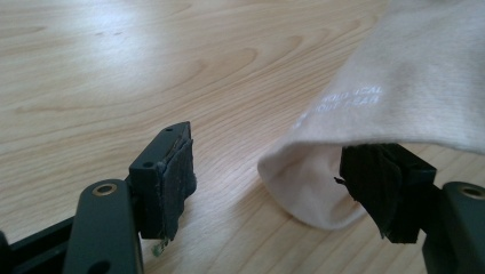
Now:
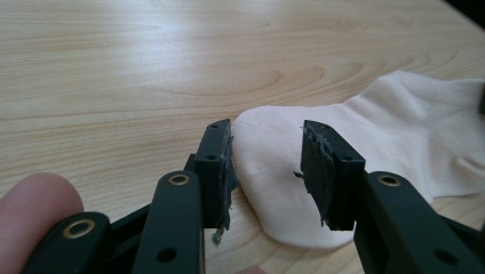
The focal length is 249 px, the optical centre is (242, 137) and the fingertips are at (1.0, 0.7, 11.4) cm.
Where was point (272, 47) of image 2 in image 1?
[194, 32]
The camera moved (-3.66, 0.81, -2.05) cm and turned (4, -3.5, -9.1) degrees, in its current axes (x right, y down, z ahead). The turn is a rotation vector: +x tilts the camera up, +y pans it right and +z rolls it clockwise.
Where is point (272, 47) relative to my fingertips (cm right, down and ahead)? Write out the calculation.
Same point in image 1: (194, 32)
Lens distortion: small
Without the rotation = (194, 32) rotated by (-4, 3.5, 9.1) degrees = (226, 48)
Disparity in x = 226 − 272 = -46 px
Pixels from centre = 226 − 242 = -16 px
Depth = (focal length × move right − pixels from centre × move ahead) / disparity = (249 × (-3.66) − (-16) × (-2.05)) / (-46) = (-911.34 − 32.8) / (-46) = -944.14 / (-46) = 20.5 cm
Right of the camera = (x − centre x) × depth / focal length = (272 − 242) × 20.5 / 249 = 2.5 cm
Down from the camera = (y − centre y) × depth / focal length = (47 − 137) × 20.5 / 249 = -7.4 cm
Offset = (right, down, depth) − fingertips = (2.5, -7.4, 20.5) − (1.0, 0.7, 11.4) = (1.5, -8.1, 9.1) cm
Between the fingers? no
